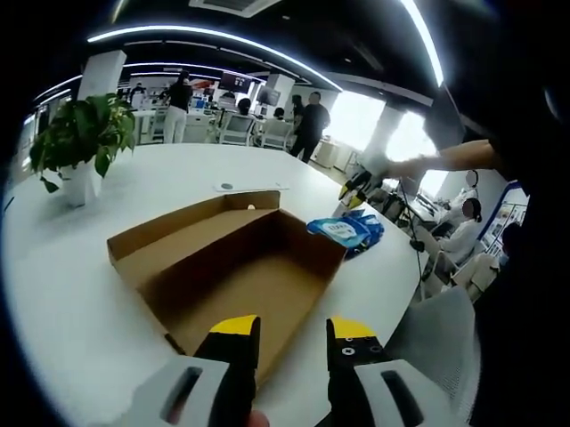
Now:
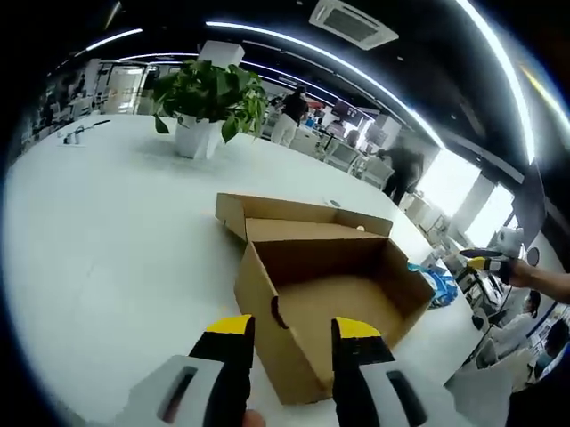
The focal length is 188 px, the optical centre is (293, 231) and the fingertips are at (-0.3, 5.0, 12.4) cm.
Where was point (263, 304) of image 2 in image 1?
[164, 341]
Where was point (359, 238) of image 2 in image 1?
[249, 223]
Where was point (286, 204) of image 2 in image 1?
[166, 218]
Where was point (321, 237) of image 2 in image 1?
[210, 240]
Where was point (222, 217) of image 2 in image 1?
[112, 263]
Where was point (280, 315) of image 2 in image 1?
[179, 346]
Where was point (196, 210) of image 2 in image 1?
[99, 261]
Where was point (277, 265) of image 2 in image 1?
[178, 286]
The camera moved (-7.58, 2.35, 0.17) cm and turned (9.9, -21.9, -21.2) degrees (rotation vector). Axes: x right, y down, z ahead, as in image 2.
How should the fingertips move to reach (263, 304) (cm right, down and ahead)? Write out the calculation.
In image 1: (164, 341)
Lens distortion: too large to triangulate
Depth ≈ 15.6 cm
Right of the camera ≈ -2.7 cm
Down from the camera ≈ 6.4 cm
From the fingertips = (right, down, depth) - fingertips = (-2.7, 6.4, 15.6) - (-0.3, 5.0, 12.4) = (-2.4, 1.4, 3.2) cm
Between the fingers? no
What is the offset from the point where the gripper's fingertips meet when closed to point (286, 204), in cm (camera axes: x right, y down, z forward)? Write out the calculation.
In image 1: (166, 218)
Lens distortion: too large to triangulate
Depth ≈ 36.9 cm
Right of the camera ≈ -1.5 cm
Down from the camera ≈ -5.5 cm
From the fingertips = (right, down, depth) - fingertips = (-1.5, -5.5, 36.9) - (-0.3, 5.0, 12.4) = (-1.2, -10.5, 24.5) cm
Between the fingers? no
